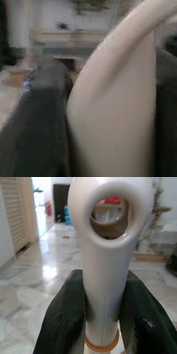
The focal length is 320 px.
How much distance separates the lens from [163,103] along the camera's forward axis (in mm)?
71

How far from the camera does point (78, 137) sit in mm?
69

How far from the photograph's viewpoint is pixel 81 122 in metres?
0.067

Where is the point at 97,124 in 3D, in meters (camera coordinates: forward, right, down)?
(0.066, 0.002, 0.007)

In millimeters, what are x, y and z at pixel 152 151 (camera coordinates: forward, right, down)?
(70, 14, 14)

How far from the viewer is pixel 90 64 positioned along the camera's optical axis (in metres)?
0.063

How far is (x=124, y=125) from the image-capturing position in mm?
66

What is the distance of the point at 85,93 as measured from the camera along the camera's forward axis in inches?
2.53

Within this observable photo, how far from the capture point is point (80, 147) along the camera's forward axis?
7.0cm

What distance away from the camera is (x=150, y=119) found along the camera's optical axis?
0.224ft

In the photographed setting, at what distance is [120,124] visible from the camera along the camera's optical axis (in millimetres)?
66
